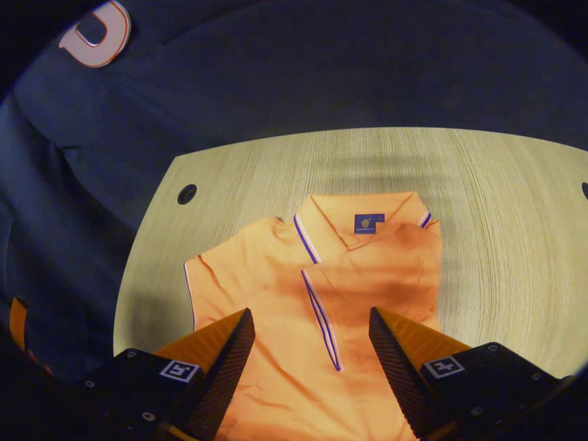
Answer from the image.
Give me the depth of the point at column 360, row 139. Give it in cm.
37.8 cm

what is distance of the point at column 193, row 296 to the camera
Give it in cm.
31.8 cm

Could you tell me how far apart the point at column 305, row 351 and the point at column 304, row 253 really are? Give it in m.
0.144 m

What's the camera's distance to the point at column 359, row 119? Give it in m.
0.356 m

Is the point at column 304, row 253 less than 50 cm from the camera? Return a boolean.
true

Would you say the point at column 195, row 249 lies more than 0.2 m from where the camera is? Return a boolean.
true

